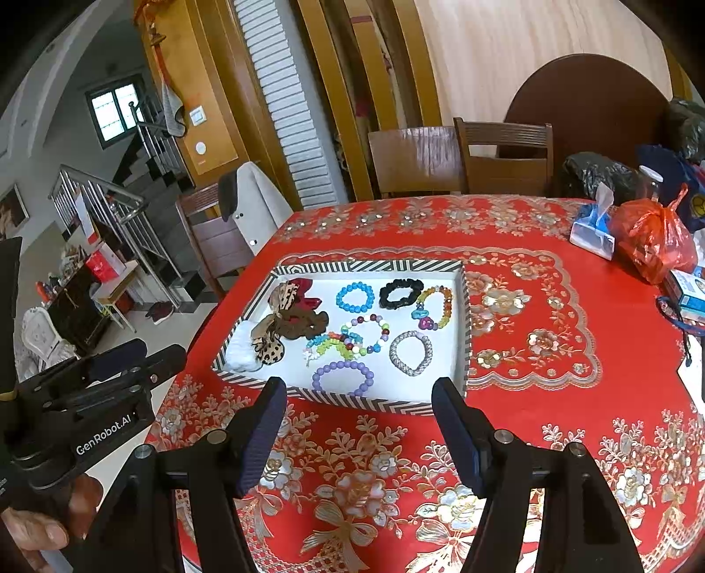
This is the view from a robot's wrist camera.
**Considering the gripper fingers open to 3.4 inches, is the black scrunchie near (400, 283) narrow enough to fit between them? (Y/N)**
Y

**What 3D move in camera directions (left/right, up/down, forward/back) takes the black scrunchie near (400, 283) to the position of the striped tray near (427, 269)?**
right by 1.6 inches; up by 0.9 inches; back by 0.2 inches

